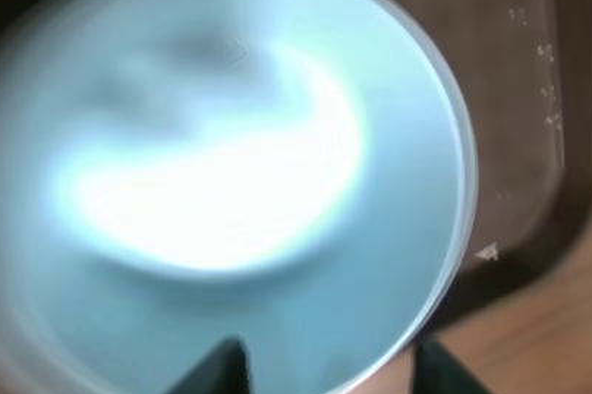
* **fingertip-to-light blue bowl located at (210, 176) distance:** 3.0 in
